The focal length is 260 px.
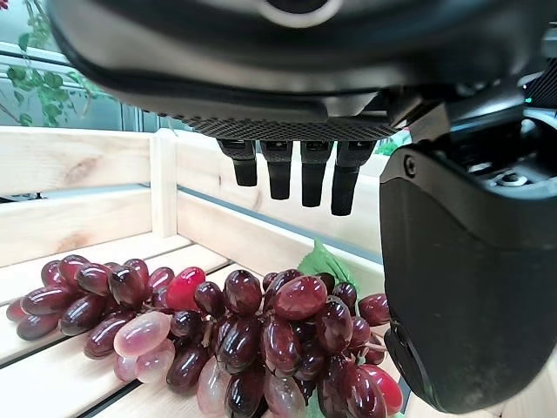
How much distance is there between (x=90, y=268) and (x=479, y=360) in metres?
0.227

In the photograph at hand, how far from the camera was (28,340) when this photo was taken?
6.91 inches

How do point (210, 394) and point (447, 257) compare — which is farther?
point (210, 394)

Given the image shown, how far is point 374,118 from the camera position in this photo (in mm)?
72

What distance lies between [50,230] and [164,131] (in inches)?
7.03

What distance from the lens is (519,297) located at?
52 mm

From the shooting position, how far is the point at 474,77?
0.157ft

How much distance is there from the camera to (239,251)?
32.6 centimetres

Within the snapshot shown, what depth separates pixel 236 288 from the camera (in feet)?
0.537

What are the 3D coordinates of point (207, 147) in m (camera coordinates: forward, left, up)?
(0.336, 0.108, 0.089)

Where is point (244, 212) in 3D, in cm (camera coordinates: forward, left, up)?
(31.5, 5.8, 0.7)

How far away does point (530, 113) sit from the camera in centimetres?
5.3

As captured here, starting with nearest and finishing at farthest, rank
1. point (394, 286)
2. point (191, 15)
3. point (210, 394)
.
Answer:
point (191, 15)
point (394, 286)
point (210, 394)

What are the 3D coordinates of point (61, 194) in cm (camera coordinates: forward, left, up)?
(29.0, 25.5, 2.5)

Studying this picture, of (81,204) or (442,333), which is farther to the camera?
(81,204)

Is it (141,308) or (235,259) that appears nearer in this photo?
(141,308)

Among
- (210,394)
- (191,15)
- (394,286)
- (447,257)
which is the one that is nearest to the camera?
(191,15)

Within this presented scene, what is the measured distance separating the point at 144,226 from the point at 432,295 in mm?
385

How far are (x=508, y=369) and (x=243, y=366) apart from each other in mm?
122

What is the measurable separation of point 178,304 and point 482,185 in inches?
7.24

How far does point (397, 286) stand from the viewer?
0.276 ft

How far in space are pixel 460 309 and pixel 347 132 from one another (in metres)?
0.057

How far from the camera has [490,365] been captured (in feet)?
0.204
